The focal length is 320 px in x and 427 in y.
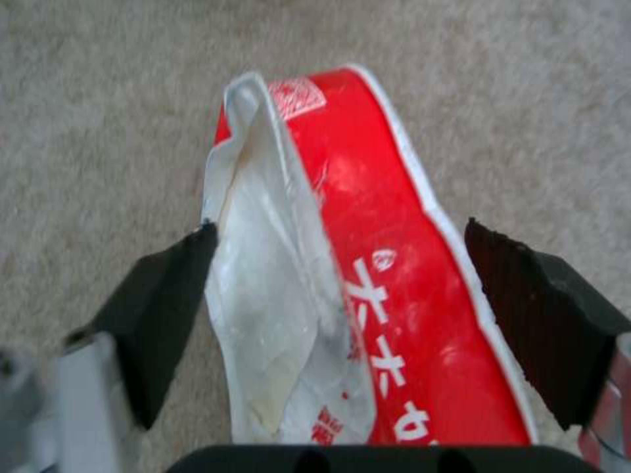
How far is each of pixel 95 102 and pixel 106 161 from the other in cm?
3.0

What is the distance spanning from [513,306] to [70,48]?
232mm

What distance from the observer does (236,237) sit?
4.86 inches

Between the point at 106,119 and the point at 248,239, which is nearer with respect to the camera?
the point at 248,239

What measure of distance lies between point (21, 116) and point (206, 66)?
0.306 ft

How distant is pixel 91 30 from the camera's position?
0.181 meters

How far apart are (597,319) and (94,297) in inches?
7.19

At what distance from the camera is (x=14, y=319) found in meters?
0.142

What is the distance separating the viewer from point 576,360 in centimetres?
7.9

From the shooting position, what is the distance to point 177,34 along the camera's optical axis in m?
0.182

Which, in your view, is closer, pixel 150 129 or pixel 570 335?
pixel 570 335

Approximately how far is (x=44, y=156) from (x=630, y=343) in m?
0.225

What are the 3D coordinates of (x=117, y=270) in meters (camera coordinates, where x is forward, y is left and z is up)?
(0.148, 0.092, -0.013)

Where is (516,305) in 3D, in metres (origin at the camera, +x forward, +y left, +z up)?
(0.099, -0.062, -0.017)

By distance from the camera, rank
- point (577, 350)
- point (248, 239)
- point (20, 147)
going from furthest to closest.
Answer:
point (20, 147), point (248, 239), point (577, 350)

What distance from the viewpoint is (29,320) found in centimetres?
14.1

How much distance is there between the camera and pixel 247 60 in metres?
0.178

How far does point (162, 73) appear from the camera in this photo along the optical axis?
0.565 feet

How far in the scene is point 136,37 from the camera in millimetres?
182

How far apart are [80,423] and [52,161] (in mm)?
140

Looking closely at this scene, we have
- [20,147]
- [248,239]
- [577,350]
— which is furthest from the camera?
[20,147]

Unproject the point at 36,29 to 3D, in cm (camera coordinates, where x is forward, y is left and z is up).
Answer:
(17.9, 15.6, 8.5)
